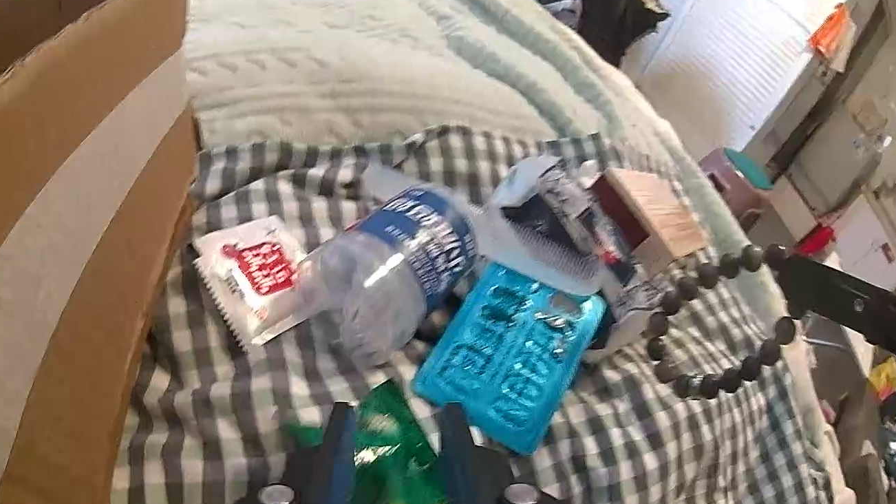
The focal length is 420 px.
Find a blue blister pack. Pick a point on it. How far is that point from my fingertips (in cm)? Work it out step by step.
Where the fingertips would meet: pixel (396, 416), depth ≈ 13.1 cm
Blue blister pack: pixel (508, 357), depth ≈ 20.6 cm
Ahead = object depth − fingertip depth = 20.6 − 13.1 = 7.5 cm
Right of the fingertips ≈ 5.6 cm
Down from the fingertips ≈ -0.9 cm
Straight-line distance = √(ahead² + right² + down²) = √(7.5² + 5.6² + (-0.9)²) = 9.4 cm
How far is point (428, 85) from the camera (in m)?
0.30
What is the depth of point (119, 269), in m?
0.12
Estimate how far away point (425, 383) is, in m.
0.20
